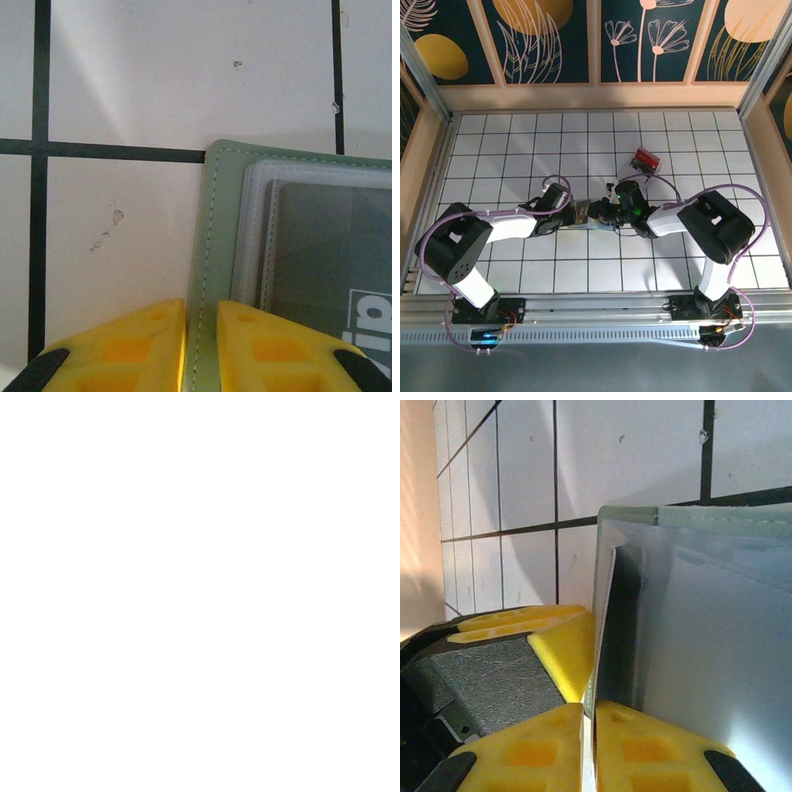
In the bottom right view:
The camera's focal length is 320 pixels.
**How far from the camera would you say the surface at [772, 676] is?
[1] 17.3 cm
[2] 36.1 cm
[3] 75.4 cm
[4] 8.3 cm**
4

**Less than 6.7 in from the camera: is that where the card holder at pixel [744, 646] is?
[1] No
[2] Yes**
2

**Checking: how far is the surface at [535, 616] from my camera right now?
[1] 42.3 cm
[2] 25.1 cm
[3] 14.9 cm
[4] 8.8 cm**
3

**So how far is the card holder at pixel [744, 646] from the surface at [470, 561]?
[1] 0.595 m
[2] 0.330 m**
2

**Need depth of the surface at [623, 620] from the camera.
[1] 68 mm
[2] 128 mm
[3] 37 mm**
2

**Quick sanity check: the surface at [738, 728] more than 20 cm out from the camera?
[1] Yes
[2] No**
2

